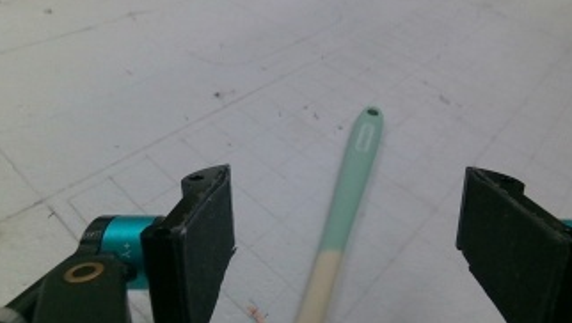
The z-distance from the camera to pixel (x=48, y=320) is 0.05 m.
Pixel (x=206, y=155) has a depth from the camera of 0.19 m.
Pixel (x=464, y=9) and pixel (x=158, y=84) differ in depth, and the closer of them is pixel (x=158, y=84).
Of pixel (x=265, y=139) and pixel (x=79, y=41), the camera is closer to pixel (x=265, y=139).
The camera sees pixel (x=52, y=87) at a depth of 0.22 m.
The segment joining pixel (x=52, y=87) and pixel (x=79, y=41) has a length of 0.05 m.
